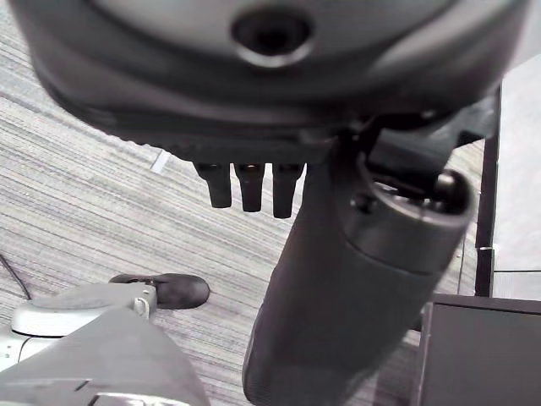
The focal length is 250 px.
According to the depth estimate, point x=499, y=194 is 35 in from the camera.
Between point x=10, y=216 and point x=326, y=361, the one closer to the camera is point x=326, y=361.
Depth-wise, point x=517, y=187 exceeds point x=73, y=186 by 14 in.
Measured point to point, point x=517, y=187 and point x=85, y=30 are 46 in apart.
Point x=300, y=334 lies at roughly 3 in from the camera.
